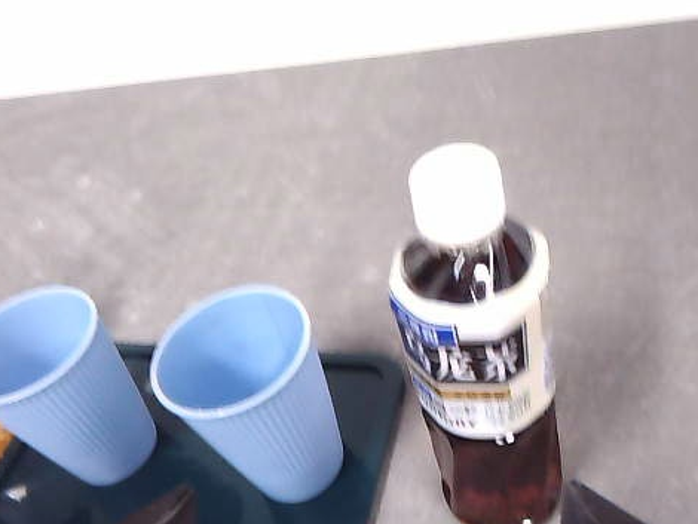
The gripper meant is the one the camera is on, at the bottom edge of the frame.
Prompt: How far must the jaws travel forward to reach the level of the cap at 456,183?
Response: 118 mm.

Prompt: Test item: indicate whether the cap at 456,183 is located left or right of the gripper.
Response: Right.

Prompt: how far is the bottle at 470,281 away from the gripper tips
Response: 121 mm.

